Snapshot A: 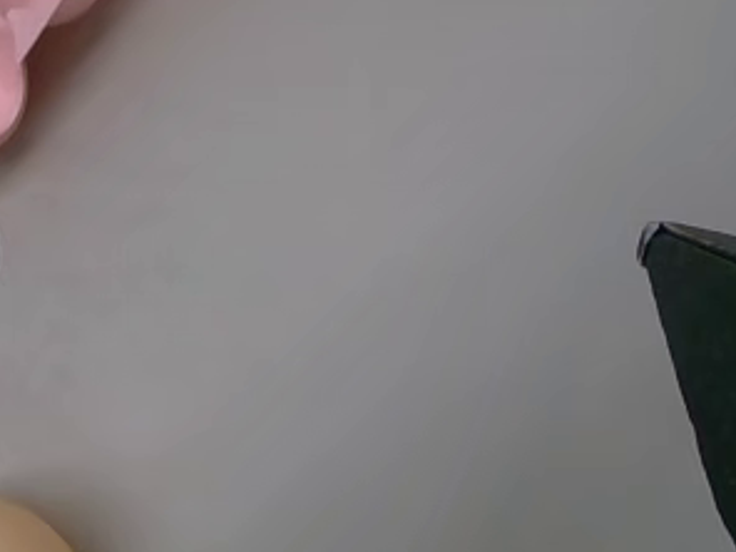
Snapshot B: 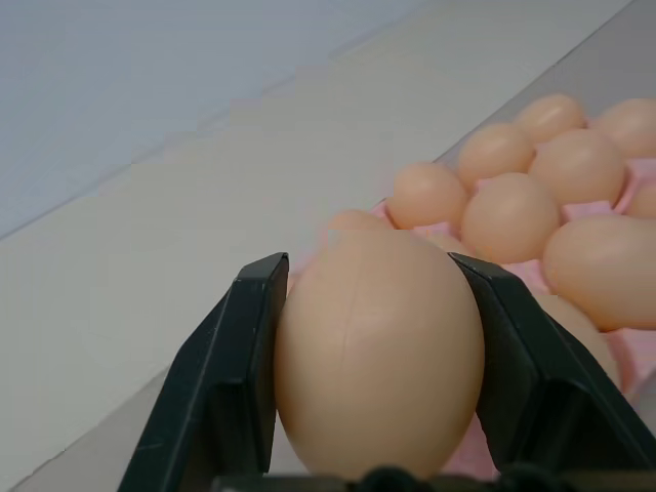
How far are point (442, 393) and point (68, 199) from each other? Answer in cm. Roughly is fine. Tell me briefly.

approx 51 centimeters

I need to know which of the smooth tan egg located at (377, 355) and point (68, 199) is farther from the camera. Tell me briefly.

Farther: point (68, 199)

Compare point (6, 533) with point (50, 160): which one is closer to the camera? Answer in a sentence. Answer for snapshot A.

Point (6, 533) is nearer the lens.

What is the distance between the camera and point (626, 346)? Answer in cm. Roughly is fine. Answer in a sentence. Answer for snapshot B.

Point (626, 346) sits about 12 centimeters away.

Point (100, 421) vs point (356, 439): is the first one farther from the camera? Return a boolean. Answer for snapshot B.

true

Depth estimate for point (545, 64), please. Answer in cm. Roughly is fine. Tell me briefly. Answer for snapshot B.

Roughly 36 centimeters from the viewpoint.

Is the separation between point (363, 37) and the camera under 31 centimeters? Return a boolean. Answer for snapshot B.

false

